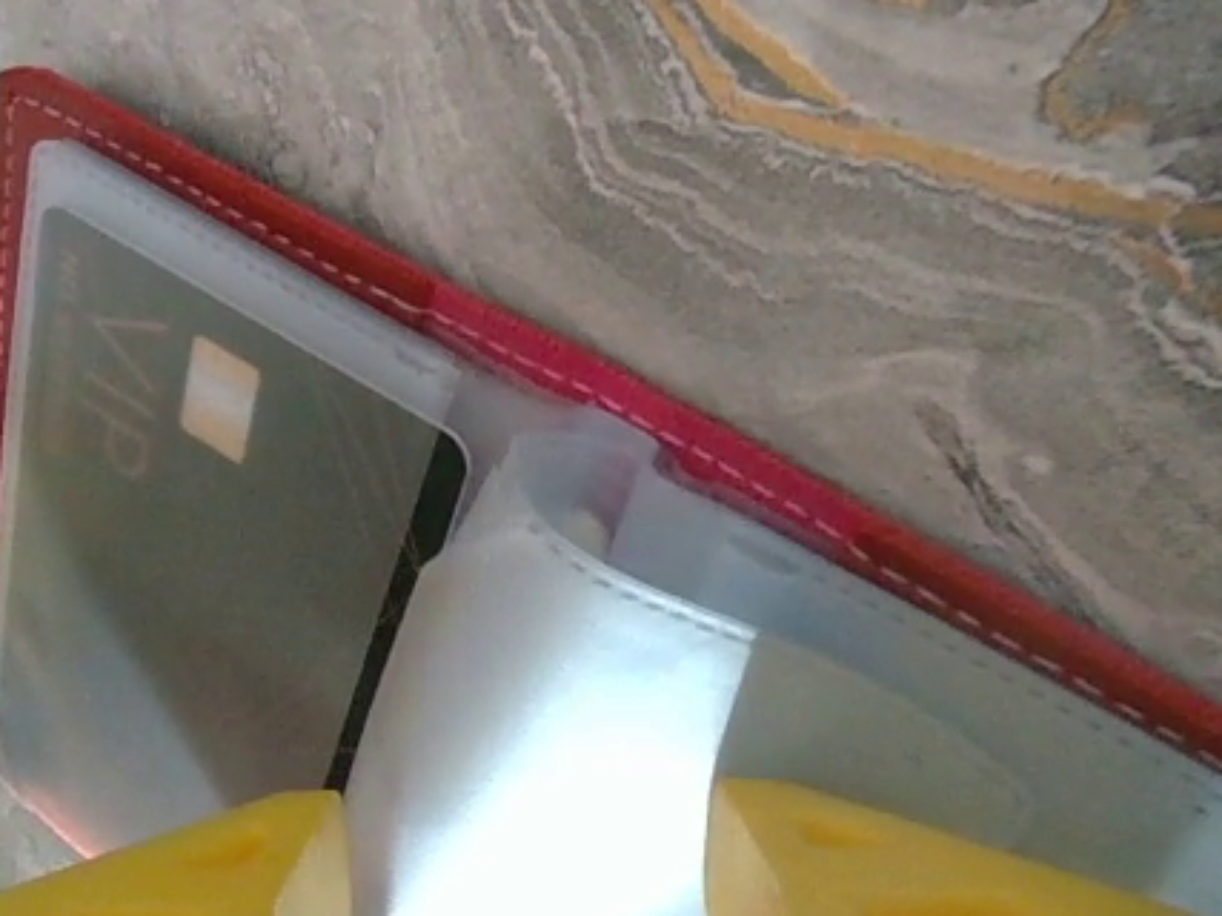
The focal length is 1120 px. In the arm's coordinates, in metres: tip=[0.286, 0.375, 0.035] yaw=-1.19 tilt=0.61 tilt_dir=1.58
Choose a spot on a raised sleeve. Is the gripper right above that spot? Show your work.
Raised sleeve: at (542, 728)
Going straight down, the gripper lands at: (558, 808)
Error right in the image ≈ -0.001 m
Error up in the image ≈ 0.008 m
Image right, in the arm's axes = (cos(yaw), sin(yaw)) = (cos(-1.19), sin(-1.19)) = (0.372, -0.928)
Image up, in the arm's axes = (-sin(yaw), cos(yaw)) = (0.928, 0.372)
Move = error right · image right + error up · image up = -0.001 · (0.372, -0.928) + 0.008 · (0.928, 0.372) = (0.007, 0.004) m
New position = tip + move = (0.286, 0.375) + (0.007, 0.004) = (0.293, 0.379) m
Distance to move = √(0.007² + 0.004²) = 0.008 m
Lined up (within 0.02 m)? 0.008 < 0.02, so yes
